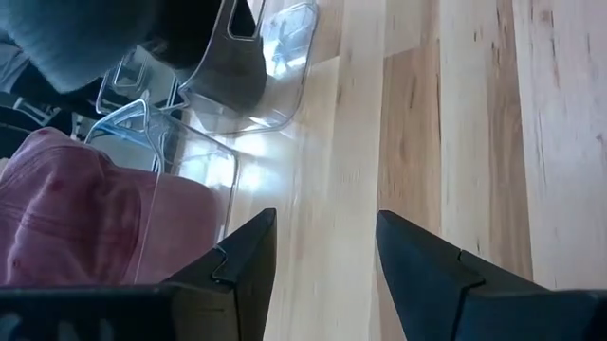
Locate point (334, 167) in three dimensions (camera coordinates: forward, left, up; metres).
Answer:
(0.255, -0.024, 0.005)

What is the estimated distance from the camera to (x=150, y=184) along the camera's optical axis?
0.33 meters

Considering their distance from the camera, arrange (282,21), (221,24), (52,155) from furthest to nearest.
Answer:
(282,21), (52,155), (221,24)

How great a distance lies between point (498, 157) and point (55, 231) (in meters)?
0.33

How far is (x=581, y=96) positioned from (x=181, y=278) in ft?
0.68

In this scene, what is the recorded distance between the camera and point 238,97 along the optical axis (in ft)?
1.03

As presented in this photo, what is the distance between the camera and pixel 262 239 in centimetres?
8.2

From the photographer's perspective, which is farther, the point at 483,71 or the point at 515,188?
the point at 483,71

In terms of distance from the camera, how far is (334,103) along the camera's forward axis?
27.4 centimetres

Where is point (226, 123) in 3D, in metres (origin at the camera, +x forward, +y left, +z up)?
(0.378, 0.098, 0.061)

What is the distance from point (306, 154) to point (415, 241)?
0.667 ft

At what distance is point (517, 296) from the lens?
4.6cm

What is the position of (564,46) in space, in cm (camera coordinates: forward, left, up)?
(17.2, -14.6, 7.2)

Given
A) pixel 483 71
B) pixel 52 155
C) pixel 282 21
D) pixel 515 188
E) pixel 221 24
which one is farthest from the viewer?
pixel 282 21

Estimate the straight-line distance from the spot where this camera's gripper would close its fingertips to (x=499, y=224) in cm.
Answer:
11.5

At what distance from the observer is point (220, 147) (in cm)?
37.0

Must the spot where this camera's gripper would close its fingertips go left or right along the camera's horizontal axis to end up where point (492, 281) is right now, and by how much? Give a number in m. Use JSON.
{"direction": "right", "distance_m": 0.027}

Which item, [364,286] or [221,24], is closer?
[364,286]

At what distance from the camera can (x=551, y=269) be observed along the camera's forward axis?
150mm

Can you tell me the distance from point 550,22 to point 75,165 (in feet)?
1.23

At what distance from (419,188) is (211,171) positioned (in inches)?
9.87

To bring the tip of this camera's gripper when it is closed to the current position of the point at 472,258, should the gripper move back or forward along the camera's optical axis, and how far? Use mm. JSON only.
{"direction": "back", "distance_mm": 39}

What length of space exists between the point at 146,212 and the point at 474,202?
28.9cm

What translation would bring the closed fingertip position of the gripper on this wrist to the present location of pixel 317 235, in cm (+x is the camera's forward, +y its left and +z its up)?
(13.7, 0.1, -3.1)

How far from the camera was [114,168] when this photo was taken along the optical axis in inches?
12.53

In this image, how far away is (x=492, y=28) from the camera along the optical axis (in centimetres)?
20.0

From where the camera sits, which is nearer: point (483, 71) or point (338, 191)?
point (483, 71)
